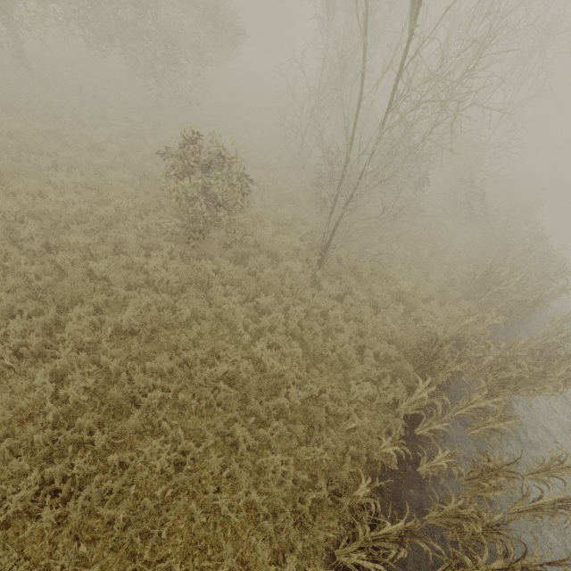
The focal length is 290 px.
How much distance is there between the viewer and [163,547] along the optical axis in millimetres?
4375

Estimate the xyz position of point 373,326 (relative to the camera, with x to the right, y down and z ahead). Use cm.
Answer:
(280, 129, 909)

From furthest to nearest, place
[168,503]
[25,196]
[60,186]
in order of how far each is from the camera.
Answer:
[60,186] > [25,196] > [168,503]

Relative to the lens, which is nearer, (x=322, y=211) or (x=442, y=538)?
(x=442, y=538)

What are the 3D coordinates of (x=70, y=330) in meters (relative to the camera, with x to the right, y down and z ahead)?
(-4.32, 0.91, 5.75)

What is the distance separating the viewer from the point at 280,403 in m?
6.30

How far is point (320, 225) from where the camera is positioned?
40.1 feet

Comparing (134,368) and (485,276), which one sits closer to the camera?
(134,368)

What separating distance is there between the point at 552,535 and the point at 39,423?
10731mm

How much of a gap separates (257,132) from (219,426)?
17.7 metres

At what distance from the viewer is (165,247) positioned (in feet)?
28.0

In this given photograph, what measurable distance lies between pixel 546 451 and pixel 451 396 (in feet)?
9.50

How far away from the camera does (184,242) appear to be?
30.7ft

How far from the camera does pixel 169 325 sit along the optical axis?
707cm

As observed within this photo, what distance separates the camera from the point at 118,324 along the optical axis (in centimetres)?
652

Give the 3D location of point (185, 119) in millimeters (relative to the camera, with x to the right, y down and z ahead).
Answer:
(-5724, -9438, 16281)

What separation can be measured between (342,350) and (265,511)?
3.99 metres

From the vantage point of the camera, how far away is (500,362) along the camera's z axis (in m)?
7.85

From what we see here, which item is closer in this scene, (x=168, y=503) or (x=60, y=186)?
(x=168, y=503)

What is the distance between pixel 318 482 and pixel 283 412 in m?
1.50

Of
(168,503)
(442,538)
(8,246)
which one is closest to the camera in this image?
(168,503)

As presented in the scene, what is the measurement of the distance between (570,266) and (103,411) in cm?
2719

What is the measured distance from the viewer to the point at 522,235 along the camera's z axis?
16141 mm
